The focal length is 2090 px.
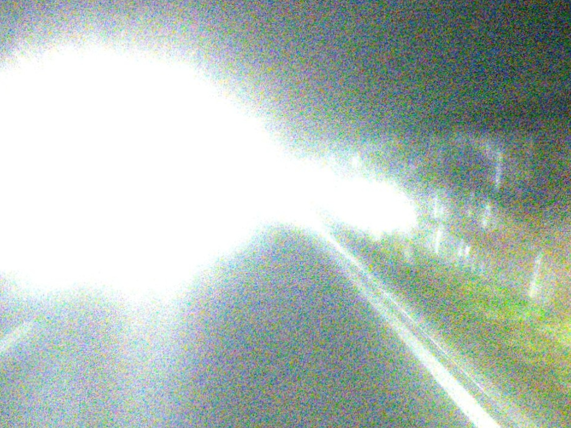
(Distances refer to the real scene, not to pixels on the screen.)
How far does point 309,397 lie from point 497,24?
48.1m

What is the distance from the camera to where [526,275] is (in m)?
20.4

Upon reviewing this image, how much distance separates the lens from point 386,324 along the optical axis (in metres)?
19.3

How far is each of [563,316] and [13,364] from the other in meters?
4.75

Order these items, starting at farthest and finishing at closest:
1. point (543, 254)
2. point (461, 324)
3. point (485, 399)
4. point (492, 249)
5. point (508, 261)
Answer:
point (492, 249)
point (508, 261)
point (543, 254)
point (461, 324)
point (485, 399)

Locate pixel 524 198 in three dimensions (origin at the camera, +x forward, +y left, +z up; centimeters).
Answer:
(2189, -250, 17)

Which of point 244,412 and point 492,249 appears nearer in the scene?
point 244,412

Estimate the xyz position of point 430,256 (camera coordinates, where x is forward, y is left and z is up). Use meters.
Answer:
(29.07, -2.02, -0.59)

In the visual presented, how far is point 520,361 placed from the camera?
1491 cm

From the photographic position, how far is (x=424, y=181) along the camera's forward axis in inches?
1374

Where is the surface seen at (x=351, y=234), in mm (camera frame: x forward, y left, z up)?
(34790, -1096, -337)

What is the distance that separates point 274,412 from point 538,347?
365cm

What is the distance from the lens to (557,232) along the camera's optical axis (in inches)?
762

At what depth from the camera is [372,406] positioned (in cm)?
1348

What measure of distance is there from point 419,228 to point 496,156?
31.7ft

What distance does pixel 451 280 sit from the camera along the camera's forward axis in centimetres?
2410

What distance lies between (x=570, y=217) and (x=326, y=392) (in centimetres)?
486

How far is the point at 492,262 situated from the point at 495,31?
3848 centimetres

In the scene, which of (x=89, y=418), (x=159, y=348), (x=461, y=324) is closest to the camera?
(x=89, y=418)

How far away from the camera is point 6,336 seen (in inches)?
698

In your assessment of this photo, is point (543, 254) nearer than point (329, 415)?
No

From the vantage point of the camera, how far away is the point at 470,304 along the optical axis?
20.6 meters

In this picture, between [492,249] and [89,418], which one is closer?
[89,418]
